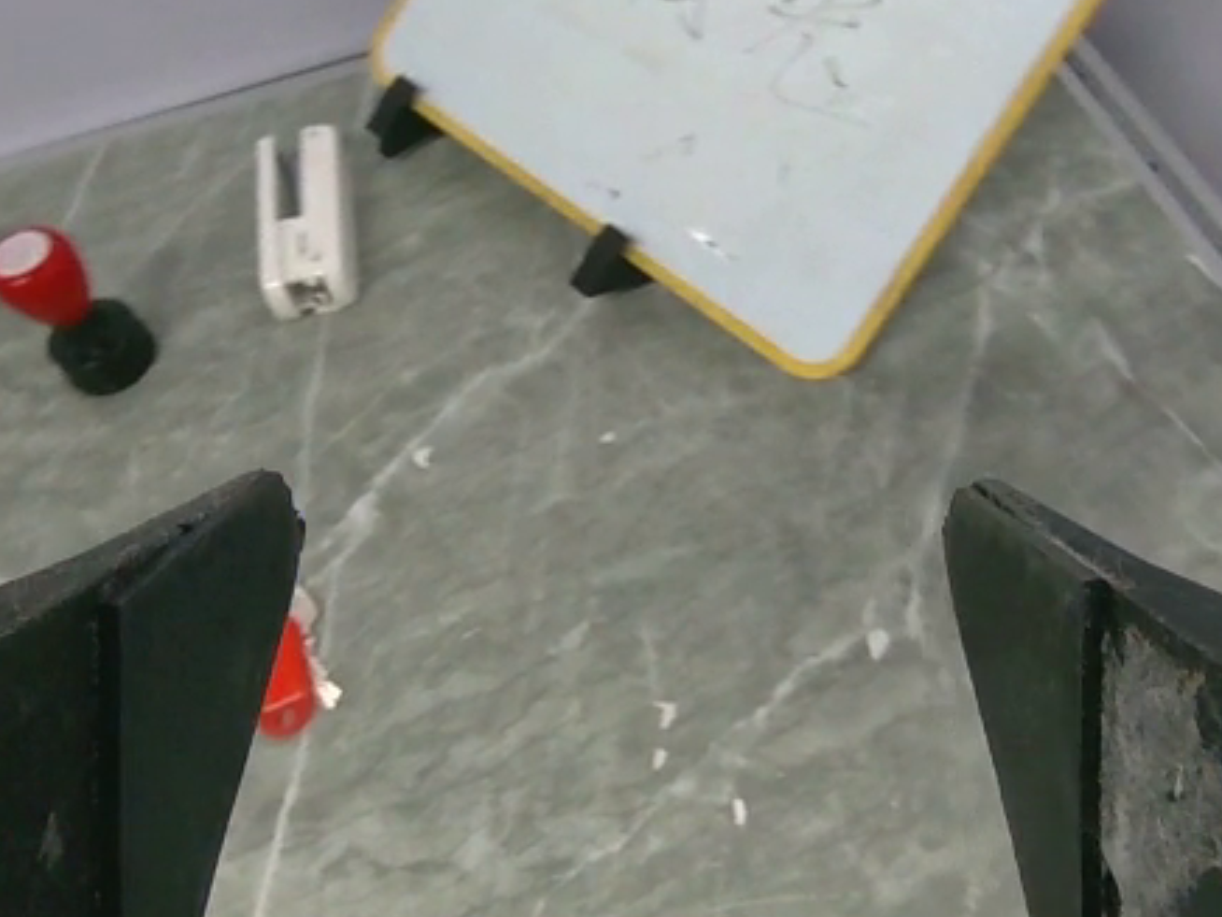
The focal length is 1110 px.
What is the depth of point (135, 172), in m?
0.568
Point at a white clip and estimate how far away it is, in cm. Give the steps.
Pixel: (301, 206)
Opposite edges: (260, 226), (352, 218)
Apparent size = √((352 − 260)² + (226 − 218)²) = 92 px
True size ≈ 4.1 cm
Distance from the camera = focal length × true size ÷ apparent size = 1110 × 4.1 ÷ 92 = 49.5 cm
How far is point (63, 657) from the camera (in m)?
0.093
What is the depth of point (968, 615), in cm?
13.7
